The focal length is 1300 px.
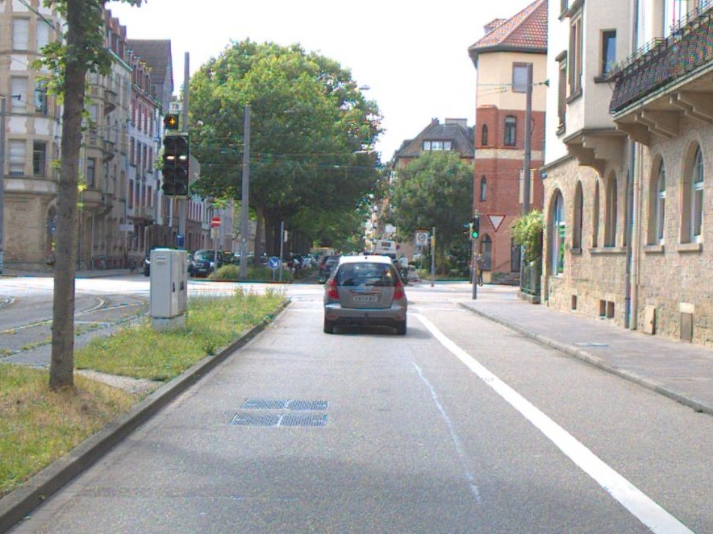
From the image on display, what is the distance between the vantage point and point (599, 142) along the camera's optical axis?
105ft

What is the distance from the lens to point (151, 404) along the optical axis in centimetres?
1275

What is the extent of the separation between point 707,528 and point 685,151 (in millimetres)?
19064

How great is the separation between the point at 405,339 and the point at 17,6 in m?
59.4

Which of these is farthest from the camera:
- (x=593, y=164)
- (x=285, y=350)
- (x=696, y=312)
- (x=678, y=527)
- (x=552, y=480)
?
(x=593, y=164)

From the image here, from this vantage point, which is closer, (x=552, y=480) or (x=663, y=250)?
(x=552, y=480)

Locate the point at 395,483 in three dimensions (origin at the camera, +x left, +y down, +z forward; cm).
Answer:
(-27, 142, 899)

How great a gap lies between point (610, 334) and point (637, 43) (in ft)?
21.8

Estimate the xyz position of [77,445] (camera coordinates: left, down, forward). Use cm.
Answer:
(210, 128, 984)

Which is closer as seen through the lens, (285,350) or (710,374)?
(710,374)

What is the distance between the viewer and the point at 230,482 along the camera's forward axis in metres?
9.00

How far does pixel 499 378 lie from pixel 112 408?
714cm

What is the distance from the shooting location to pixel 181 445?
420 inches

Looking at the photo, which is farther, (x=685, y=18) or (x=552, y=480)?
(x=685, y=18)

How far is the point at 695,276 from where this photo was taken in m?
25.0

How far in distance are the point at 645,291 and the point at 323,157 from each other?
5038cm

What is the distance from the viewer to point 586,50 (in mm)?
31822

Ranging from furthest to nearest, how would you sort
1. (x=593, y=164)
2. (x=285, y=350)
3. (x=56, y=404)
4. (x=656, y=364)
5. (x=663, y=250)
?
(x=593, y=164) > (x=663, y=250) > (x=285, y=350) > (x=656, y=364) > (x=56, y=404)

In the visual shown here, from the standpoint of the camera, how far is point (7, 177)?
78027 mm

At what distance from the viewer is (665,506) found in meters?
8.44

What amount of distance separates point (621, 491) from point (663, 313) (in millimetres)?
18874

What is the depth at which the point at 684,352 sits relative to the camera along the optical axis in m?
22.5

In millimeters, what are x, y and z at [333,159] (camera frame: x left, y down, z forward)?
(1378, -6287, 79395)
